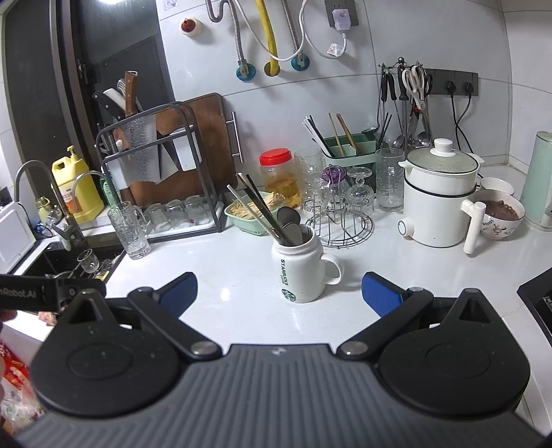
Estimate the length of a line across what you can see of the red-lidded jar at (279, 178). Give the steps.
True size ≈ 9.0 cm
Opposite edges: (264, 182), (295, 175)
Apparent size = √((295 − 264)² + (182 − 175)²) = 32 px
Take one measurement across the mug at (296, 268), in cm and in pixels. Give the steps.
True size ≈ 9.6 cm
Opposite edges: (277, 282), (323, 250)
Apparent size = √((323 − 277)² + (282 − 250)²) = 56 px
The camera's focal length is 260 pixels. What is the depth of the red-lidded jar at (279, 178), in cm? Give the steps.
Distance = focal length × true size ÷ apparent size = 260 × 9.0 ÷ 32 = 73.1 cm
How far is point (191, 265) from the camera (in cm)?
58.6
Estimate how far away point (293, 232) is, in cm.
39.7
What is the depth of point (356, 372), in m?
0.05
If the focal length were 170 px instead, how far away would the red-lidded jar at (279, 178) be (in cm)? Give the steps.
Distance = focal length × true size ÷ apparent size = 170 × 9.0 ÷ 32 = 47.8 cm
